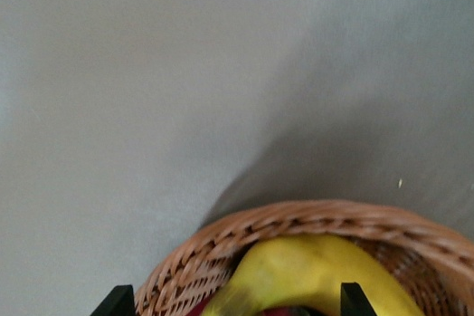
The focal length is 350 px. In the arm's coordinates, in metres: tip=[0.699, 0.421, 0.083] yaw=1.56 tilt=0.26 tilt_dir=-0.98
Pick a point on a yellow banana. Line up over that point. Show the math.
Yellow banana: at (321, 273)
Spot straight below the gripper: (240, 283)
Offset right in the image ≈ 0.038 m
Offset up in the image ≈ -0.001 m
Image right, in the arm's axes = (cos(yaw), sin(yaw)) = (cos(1.56), sin(1.56)) = (0.011, 1.000)
Image up, in the arm's axes = (-sin(yaw), cos(yaw)) = (-1.000, 0.011)
Move = offset right × image right + offset up × image up = 0.038 × (0.011, 1.000) + (-0.001) × (-1.000, 0.011) = (0.001, 0.038) m
Target = tip + move = (0.699, 0.421) + (0.001, 0.038) = (0.700, 0.459) m
Distance to move = √(0.001² + 0.038²) = 0.038 m
Lined up before the move (within 0.02 m)? 0.038 ≥ 0.02, so no
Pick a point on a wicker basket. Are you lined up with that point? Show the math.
Wicker basket: at (268, 219)
Spot straight below the gripper: (240, 283)
Offset right in the image ≈ 0.011 m
Offset up in the image ≈ 0.027 m
Image right, in the arm's axes = (cos(yaw), sin(yaw)) = (cos(1.56), sin(1.56)) = (0.011, 1.000)
Image up, in the arm's axes = (-sin(yaw), cos(yaw)) = (-1.000, 0.011)
Move = offset right × image right + offset up × image up = 0.011 × (0.011, 1.000) + 0.027 × (-1.000, 0.011) = (-0.027, 0.011) m
Target = tip + move = (0.699, 0.421) + (-0.027, 0.011) = (0.672, 0.432) m
Distance to move = √((-0.027)² + 0.011²) = 0.029 m
Lined up (within 0.02 m)? 0.029 ≥ 0.02, so no
